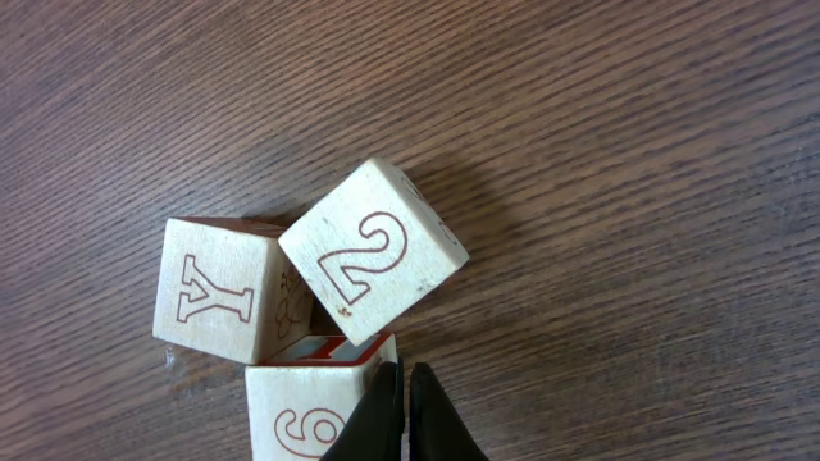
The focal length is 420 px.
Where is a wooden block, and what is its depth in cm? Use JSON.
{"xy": [336, 277], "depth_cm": 9.0}
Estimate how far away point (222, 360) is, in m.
0.132
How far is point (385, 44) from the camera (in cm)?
11.8
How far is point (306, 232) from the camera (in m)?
0.092
